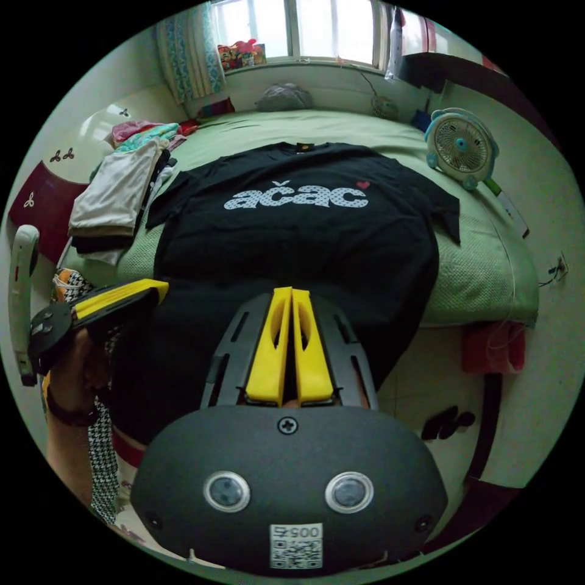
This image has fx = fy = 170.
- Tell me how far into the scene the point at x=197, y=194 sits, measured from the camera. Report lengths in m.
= 0.345
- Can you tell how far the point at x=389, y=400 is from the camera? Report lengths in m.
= 0.571
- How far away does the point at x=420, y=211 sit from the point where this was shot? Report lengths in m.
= 0.273
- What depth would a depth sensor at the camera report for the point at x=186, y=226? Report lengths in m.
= 0.311
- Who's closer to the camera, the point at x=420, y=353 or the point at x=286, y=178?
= point at x=286, y=178
